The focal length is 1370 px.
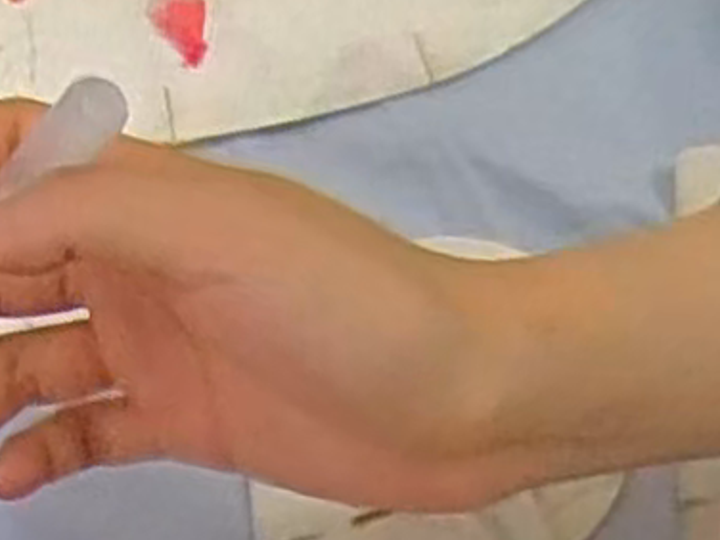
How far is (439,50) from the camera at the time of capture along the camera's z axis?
46.2cm

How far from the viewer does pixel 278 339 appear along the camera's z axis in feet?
0.881

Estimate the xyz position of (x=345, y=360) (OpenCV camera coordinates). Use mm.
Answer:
(-3, 18, 268)

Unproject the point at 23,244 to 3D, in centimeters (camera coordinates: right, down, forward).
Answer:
(-6.9, -0.5, 27.8)

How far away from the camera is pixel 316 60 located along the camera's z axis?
45.6 cm

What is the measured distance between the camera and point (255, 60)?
0.456 metres

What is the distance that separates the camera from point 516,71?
0.460 m

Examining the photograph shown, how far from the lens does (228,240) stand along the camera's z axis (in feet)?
0.873

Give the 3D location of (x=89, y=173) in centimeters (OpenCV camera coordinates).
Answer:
(-5.6, -2.0, 27.9)

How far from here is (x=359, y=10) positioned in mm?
464

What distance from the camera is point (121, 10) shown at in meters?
0.459

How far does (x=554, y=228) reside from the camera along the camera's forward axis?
0.438 m
